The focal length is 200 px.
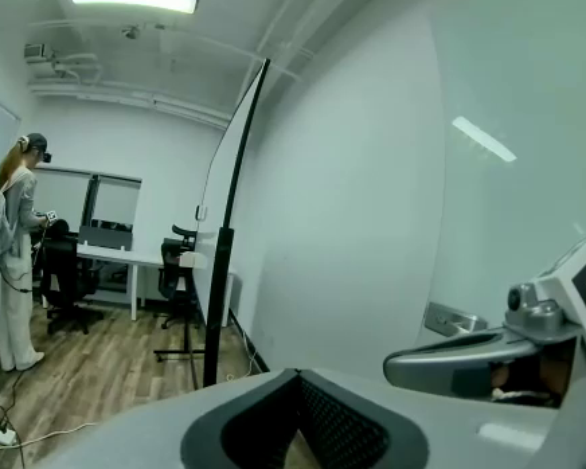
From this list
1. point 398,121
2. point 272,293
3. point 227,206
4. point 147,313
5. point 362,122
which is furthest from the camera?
point 147,313

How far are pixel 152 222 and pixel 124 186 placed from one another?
78.1 centimetres

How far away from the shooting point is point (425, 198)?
746mm

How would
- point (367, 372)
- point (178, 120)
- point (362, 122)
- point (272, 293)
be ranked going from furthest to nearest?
point (178, 120), point (272, 293), point (362, 122), point (367, 372)

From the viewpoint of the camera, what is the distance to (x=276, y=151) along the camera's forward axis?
2526 mm

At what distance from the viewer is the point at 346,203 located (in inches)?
46.75

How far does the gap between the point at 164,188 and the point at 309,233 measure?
2723 mm

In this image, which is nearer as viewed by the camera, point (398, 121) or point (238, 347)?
point (398, 121)

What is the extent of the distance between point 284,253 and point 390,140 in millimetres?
1156

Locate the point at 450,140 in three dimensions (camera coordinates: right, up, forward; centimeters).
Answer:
(61.6, 40.2, 67.4)

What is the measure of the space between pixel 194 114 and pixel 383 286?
376.1 centimetres

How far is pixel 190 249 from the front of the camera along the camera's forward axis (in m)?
2.224

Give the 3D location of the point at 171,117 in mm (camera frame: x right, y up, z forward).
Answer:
(-2015, 2039, 3024)

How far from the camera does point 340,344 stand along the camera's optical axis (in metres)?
0.935

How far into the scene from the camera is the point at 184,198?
310.3cm

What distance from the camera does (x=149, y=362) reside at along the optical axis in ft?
4.532

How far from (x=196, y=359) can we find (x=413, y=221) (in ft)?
6.896

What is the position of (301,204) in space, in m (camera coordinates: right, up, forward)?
(0.070, 0.240, 1.653)

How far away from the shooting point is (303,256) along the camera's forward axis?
4.809ft

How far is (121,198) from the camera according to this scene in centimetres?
271.4

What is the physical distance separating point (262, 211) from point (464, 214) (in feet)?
6.940

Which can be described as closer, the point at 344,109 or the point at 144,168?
the point at 344,109

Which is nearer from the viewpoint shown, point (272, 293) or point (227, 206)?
point (227, 206)
